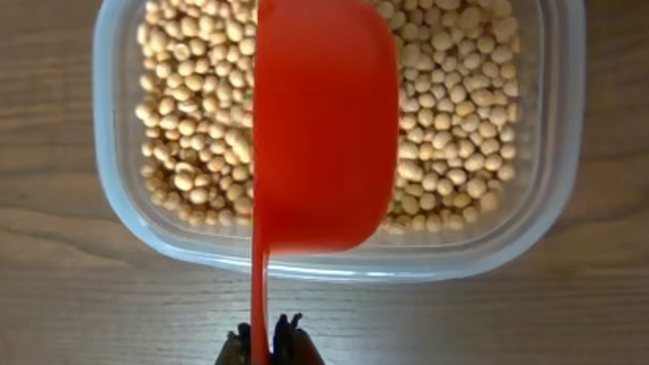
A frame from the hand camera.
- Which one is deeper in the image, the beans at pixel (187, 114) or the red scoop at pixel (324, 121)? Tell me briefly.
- It's the beans.
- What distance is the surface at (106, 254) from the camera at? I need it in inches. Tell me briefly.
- Approximately 10.4 inches.
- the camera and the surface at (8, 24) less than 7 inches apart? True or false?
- false
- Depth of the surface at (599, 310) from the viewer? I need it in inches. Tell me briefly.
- Estimated at 9.1 inches.
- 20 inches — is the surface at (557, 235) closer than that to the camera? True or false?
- true
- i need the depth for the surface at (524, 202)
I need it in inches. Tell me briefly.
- Looks like 6.6 inches.
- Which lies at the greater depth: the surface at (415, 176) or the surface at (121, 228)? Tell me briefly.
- the surface at (121, 228)
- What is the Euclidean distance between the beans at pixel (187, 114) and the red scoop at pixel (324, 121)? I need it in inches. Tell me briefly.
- Around 4.4 inches.
